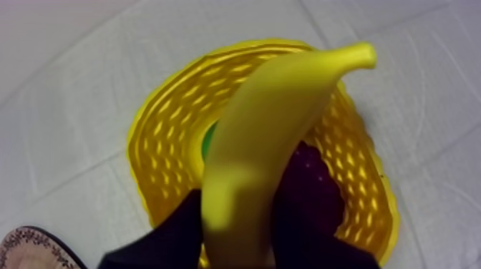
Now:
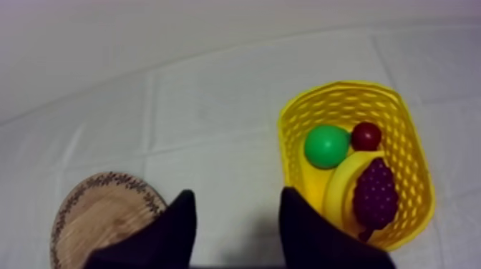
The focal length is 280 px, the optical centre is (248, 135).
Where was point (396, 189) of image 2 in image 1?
[339, 179]
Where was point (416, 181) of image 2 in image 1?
[365, 178]
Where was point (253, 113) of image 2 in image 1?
[126, 114]
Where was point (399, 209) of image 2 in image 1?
[349, 207]
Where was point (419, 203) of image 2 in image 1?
[375, 209]
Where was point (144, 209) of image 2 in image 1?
[58, 265]
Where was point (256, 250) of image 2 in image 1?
out of view
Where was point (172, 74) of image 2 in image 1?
[37, 90]
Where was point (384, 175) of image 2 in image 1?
[315, 171]
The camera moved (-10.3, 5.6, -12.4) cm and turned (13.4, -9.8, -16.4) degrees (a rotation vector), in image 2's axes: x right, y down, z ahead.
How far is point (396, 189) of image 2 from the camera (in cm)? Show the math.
In image 1: (339, 179)
Lens distortion: too large to triangulate
Depth ~ 35.1 cm
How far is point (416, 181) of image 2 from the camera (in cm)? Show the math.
In image 1: (365, 178)
Lens distortion: too large to triangulate
Depth ~ 31.0 cm
